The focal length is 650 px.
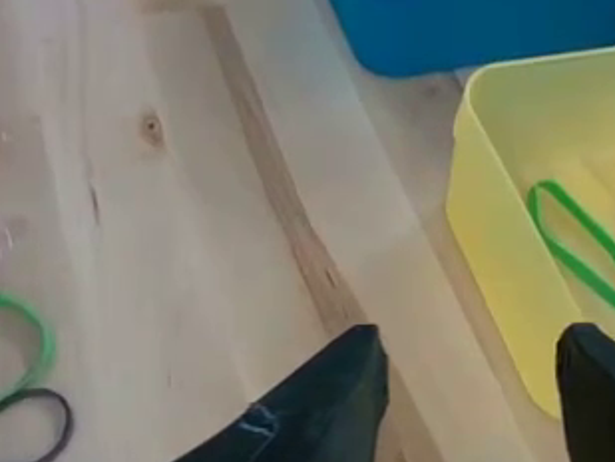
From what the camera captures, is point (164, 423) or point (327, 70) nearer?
point (164, 423)

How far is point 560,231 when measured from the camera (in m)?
0.27

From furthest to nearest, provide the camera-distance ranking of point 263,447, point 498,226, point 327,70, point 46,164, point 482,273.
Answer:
point 327,70 → point 46,164 → point 482,273 → point 498,226 → point 263,447

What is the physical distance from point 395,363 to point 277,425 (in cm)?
17.1

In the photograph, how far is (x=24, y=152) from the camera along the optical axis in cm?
27.5

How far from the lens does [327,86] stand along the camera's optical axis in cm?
30.4

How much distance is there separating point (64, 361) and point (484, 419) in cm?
14.6

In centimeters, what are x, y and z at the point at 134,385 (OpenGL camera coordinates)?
(-5.7, -5.2, -22.8)

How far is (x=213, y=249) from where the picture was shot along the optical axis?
257 millimetres

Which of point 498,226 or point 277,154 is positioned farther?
point 277,154

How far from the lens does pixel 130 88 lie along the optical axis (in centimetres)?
29.6

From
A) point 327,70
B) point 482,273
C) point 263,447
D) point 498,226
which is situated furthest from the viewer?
point 327,70

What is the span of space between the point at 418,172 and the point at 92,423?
15.9 cm

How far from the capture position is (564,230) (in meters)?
0.27

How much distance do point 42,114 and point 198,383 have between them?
13.4 centimetres

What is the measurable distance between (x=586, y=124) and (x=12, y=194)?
0.764 ft

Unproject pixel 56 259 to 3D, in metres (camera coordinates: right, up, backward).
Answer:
(-0.089, -0.011, -0.252)

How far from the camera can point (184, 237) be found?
0.26 metres

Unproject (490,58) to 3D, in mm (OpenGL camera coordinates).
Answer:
(91, 86, -314)

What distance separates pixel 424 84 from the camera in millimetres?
309

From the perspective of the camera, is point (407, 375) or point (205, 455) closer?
point (205, 455)

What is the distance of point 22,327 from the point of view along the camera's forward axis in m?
0.24

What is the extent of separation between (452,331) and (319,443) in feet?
0.61
